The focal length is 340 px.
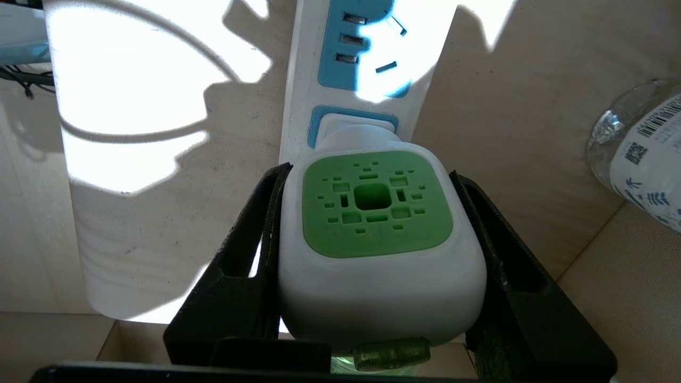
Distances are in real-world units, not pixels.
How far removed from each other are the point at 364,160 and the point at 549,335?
57 millimetres

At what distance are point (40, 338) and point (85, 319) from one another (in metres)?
0.129

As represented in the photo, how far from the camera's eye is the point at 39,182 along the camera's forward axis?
0.991 metres

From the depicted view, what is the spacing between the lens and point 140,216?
0.682ft

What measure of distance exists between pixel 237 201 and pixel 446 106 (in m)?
0.135

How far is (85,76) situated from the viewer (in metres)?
0.163

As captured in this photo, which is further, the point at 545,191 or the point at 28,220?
the point at 28,220

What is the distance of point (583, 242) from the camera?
27.2 centimetres

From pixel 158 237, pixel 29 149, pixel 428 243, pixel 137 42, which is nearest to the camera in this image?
pixel 428 243

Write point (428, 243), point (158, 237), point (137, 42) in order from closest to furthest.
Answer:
1. point (428, 243)
2. point (137, 42)
3. point (158, 237)

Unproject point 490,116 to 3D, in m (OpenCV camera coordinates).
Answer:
(0.088, -0.045, 0.204)

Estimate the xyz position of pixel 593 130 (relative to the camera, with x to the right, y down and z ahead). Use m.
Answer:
(0.159, -0.040, 0.216)

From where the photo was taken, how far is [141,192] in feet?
0.653

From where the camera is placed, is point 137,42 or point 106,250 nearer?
point 137,42

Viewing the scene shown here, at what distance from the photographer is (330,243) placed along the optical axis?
7.7 cm

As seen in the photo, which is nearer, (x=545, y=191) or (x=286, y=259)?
(x=286, y=259)

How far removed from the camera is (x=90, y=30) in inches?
6.01

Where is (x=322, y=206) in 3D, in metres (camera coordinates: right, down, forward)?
(-0.005, 0.003, 0.084)

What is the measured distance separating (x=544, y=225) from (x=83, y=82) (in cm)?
30.3

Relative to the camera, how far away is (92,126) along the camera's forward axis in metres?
0.177

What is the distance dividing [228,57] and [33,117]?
3.499 ft

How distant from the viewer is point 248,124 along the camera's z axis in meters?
0.184

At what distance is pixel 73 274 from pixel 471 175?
1.399 metres
